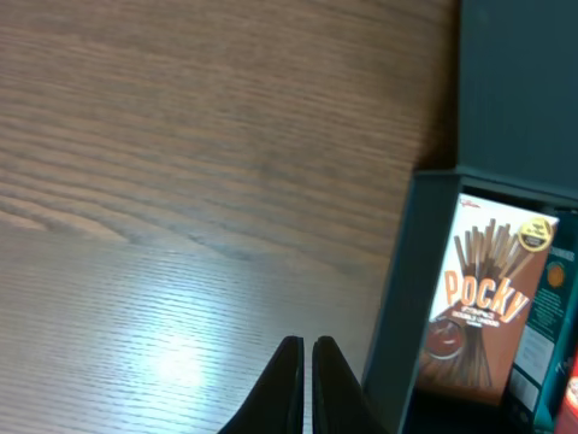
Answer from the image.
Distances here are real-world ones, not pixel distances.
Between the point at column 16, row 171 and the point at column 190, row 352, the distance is 18.8 cm.
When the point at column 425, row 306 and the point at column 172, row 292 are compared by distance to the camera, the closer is the point at column 425, row 306.
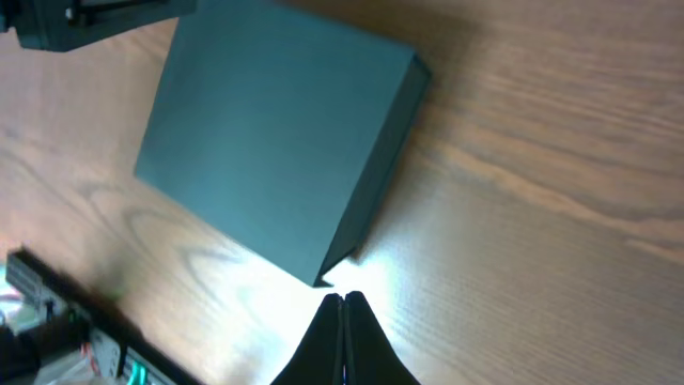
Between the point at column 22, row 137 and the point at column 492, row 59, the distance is 68.9 cm.
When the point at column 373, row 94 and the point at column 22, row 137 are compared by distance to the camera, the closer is the point at column 373, row 94.
